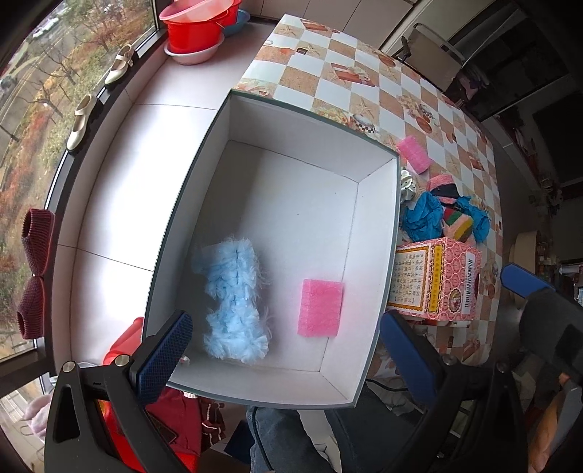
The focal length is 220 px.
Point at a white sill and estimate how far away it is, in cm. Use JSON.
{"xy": [120, 189], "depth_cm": 70.7}
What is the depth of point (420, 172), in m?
0.345
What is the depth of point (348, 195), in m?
0.304
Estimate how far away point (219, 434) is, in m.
0.455
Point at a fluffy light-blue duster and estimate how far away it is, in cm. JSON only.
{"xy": [235, 298], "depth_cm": 22.1}
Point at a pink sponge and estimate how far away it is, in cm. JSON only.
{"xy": [321, 307], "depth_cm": 25.4}
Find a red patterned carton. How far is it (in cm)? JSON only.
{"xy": [433, 280], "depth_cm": 17.1}
